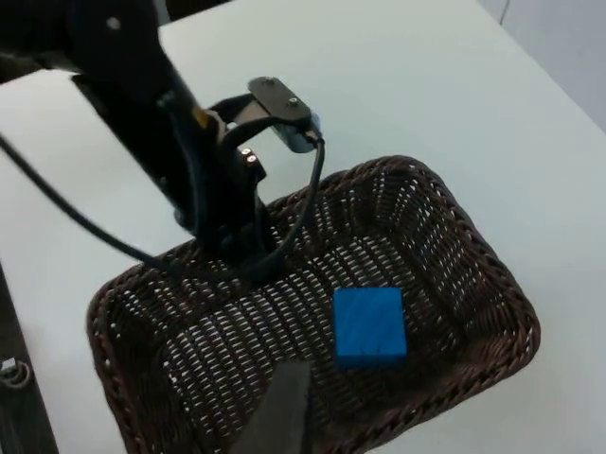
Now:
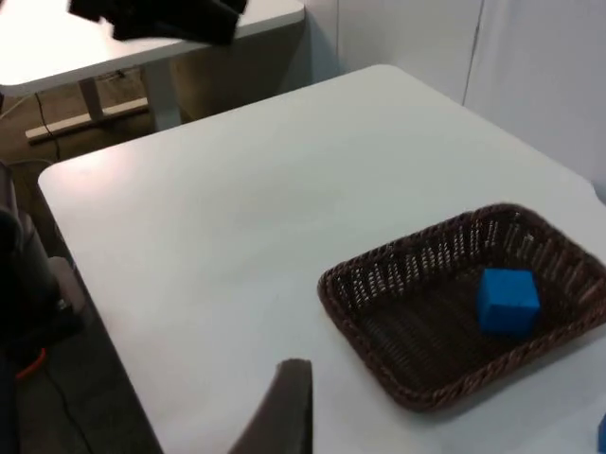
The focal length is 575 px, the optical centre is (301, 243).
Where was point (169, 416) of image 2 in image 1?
out of view
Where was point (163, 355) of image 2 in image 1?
[92, 398]
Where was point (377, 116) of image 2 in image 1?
[390, 43]
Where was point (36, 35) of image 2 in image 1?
out of view
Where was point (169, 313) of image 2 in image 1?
hidden
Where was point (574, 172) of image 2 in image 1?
out of view
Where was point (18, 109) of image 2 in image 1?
out of view
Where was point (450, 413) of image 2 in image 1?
out of view
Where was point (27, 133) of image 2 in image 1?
out of view
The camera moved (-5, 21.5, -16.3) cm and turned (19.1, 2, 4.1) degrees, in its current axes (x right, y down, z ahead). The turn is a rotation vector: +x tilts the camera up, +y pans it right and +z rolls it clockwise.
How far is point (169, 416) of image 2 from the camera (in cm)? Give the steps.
Same point in image 1: out of view, so can't triangulate
Depth ≈ 57.7 cm
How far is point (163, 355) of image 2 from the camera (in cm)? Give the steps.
Same point in image 1: (92, 398)
Lens distortion: small
With the camera's turn undone = (92, 398) rotated by (-19.1, -2, -4.1) degrees = (52, 658)
Shift in y = 658 − 355 = 303 px
Pixels from centre = 658 − 243 = 415 px
Depth = (focal length × move down − pixels from centre × move ahead) ÷ shift = (575 × 21.5 − 415 × (-16.3)) ÷ 303 = (12362.5 − (-6764.5)) ÷ 303 = 19127 ÷ 303 = 63.1 cm
